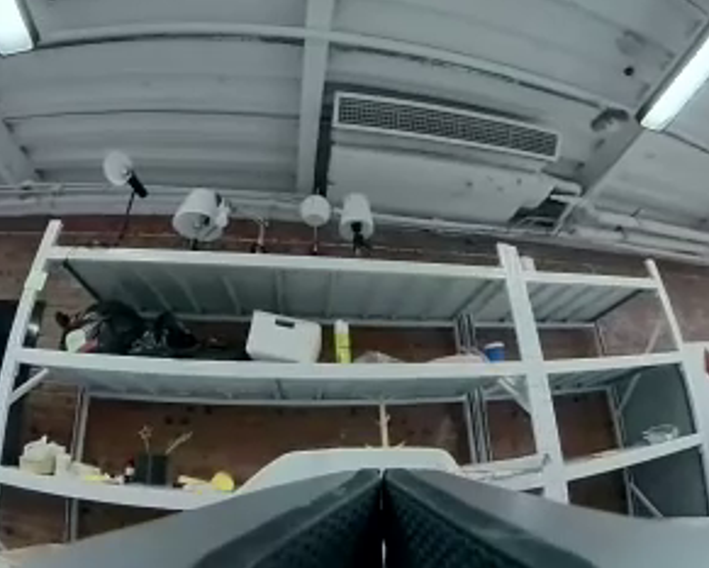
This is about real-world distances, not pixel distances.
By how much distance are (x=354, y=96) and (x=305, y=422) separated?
5.154ft

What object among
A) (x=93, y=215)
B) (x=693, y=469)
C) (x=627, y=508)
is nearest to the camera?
(x=693, y=469)

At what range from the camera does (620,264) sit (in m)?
2.549

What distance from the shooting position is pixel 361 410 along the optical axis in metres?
1.766

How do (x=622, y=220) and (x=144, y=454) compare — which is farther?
(x=622, y=220)

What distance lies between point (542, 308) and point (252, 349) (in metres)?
1.544

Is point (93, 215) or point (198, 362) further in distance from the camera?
point (93, 215)

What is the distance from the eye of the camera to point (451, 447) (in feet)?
5.743

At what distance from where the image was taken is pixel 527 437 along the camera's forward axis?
1817mm

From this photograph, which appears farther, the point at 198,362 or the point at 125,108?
the point at 125,108

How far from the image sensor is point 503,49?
156.7 centimetres

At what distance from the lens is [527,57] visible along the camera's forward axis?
1.587 m

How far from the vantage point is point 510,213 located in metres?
2.210

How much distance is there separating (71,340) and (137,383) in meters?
0.347

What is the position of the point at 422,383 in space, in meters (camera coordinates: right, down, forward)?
(0.259, 0.383, 1.356)

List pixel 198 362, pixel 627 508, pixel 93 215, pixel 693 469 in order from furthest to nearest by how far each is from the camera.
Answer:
pixel 93 215 → pixel 627 508 → pixel 693 469 → pixel 198 362

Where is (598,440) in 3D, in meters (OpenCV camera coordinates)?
(1.444, 0.932, 1.824)

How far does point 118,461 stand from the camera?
147.4cm

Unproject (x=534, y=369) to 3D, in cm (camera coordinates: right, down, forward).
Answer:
(69.3, 32.9, 130.0)

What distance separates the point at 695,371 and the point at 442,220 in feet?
5.524

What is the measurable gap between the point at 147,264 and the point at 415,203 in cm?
147.4

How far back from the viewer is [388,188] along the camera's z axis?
2.044 meters

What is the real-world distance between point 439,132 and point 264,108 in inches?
37.69
